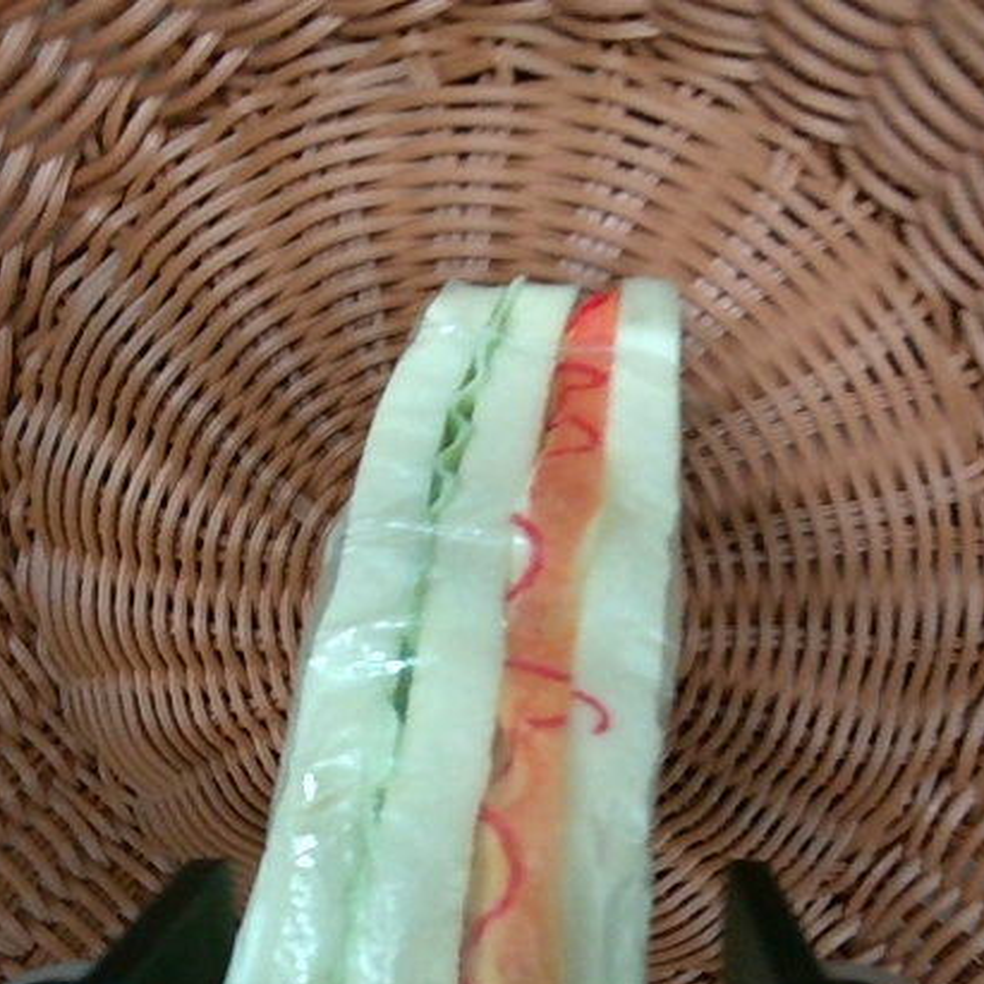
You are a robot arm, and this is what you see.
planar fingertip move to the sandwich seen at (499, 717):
right by 0.5 centimeters, up by 4.3 centimeters
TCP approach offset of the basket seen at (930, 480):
3.1 centimeters
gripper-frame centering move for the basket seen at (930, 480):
right by 8.7 centimeters, up by 6.9 centimeters
